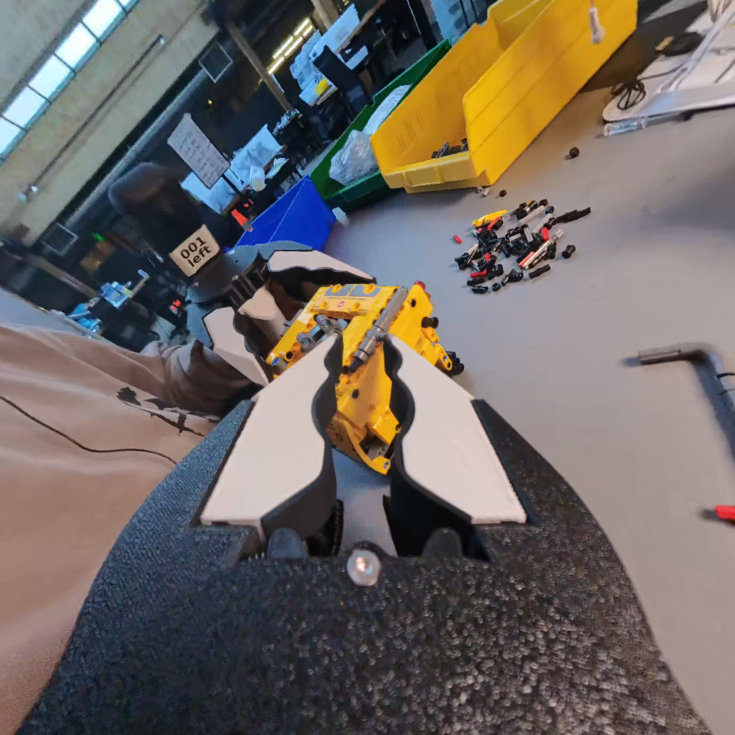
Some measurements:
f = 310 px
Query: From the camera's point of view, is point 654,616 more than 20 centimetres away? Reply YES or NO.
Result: NO
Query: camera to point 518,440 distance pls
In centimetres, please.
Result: ~8.1 centimetres
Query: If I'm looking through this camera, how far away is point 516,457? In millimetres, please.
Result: ~76 millimetres
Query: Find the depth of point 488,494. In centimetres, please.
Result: ~6.8 centimetres
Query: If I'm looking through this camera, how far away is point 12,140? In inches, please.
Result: ~179.3 inches
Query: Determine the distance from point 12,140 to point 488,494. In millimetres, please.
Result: ~7701 millimetres
